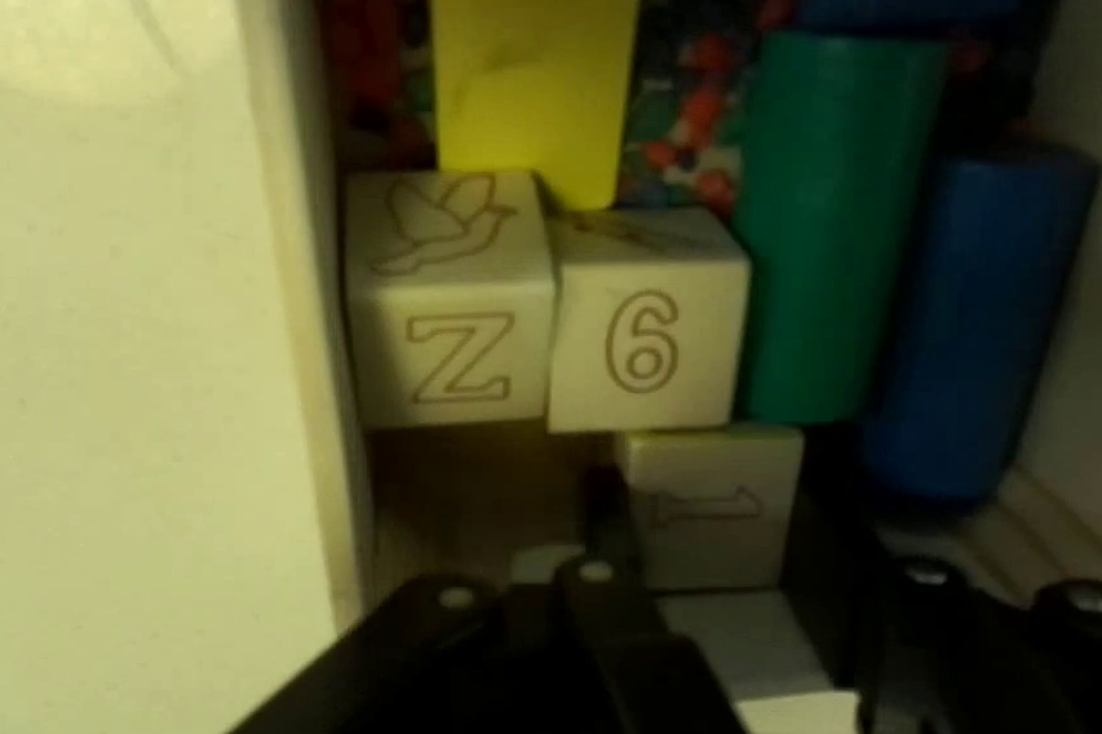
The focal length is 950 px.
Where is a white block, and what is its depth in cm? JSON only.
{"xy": [451, 287], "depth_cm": 12.8}
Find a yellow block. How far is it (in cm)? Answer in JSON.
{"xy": [531, 22], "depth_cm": 13.6}
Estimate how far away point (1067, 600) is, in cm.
11.9
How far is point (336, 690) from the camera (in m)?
0.101
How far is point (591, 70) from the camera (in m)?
0.140
